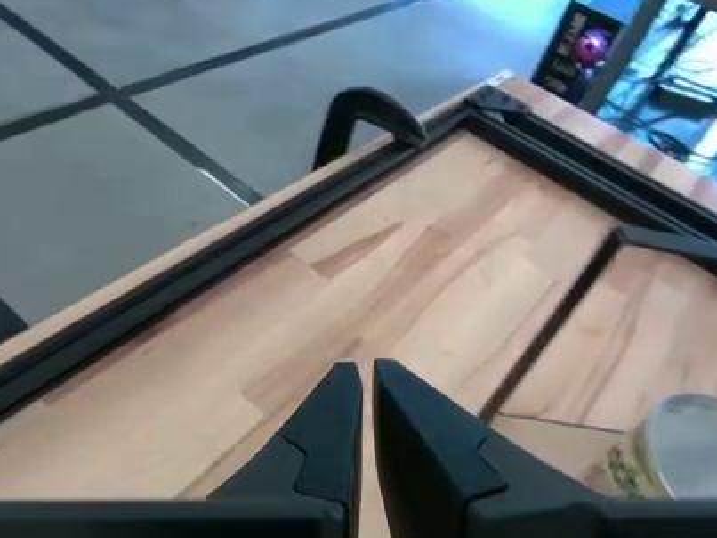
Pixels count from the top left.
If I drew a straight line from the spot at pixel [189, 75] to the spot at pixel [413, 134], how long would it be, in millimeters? Best guess: 1956 millimeters.
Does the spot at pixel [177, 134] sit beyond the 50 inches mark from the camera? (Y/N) Y
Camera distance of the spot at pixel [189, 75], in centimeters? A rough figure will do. The spot at pixel [189, 75] sits about 226 centimeters away.
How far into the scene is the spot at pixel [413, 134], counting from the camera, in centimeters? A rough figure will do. Maybe 56 centimeters.
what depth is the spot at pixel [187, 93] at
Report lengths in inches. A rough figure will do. That's 85 inches.
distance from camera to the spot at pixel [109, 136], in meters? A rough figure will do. I'd say 1.87 meters.
